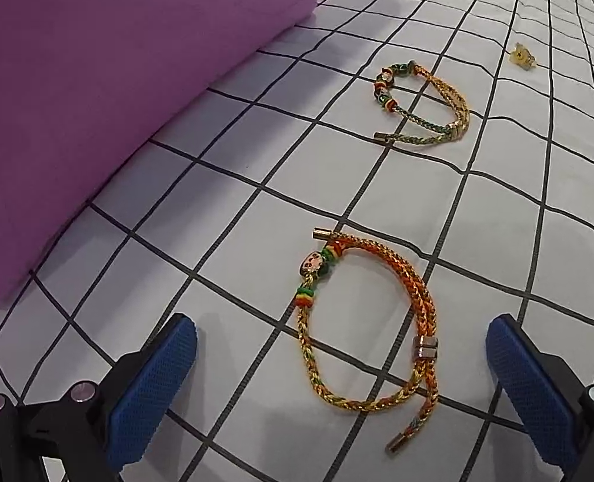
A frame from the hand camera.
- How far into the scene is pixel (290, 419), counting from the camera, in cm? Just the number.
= 10.3
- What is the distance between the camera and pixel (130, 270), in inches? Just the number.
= 5.4
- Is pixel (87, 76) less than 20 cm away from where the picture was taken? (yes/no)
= Yes.
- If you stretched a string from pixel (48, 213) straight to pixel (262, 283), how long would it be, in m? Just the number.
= 0.103
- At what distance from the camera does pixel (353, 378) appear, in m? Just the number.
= 0.107
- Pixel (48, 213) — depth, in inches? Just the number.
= 5.3
